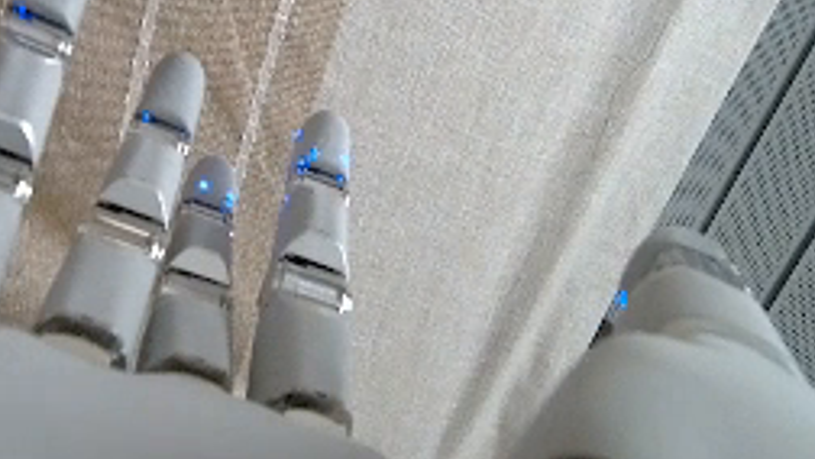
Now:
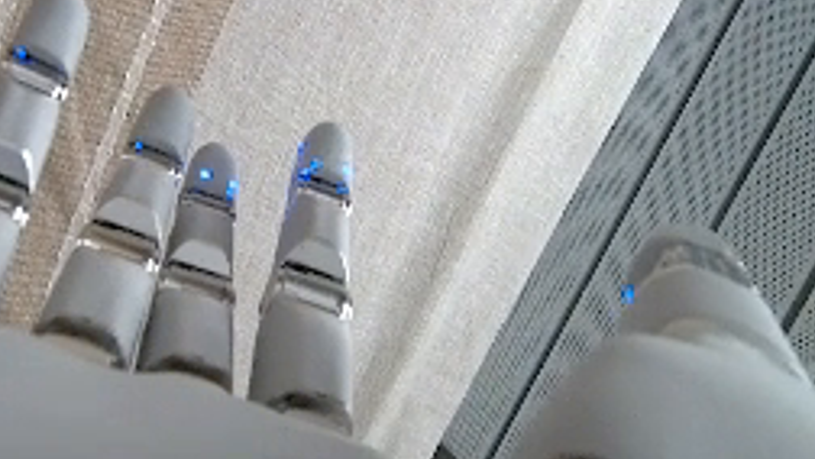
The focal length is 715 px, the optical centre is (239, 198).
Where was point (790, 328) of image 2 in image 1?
out of view
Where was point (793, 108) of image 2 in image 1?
out of view
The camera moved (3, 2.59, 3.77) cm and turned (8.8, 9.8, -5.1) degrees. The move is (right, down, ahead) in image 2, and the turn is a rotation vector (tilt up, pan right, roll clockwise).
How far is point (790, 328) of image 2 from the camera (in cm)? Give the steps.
Same point in image 1: out of view, so can't triangulate
Depth ~ 109.7 cm
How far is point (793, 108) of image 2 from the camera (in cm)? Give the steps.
Same point in image 1: out of view, so can't triangulate
Depth ~ 121.0 cm
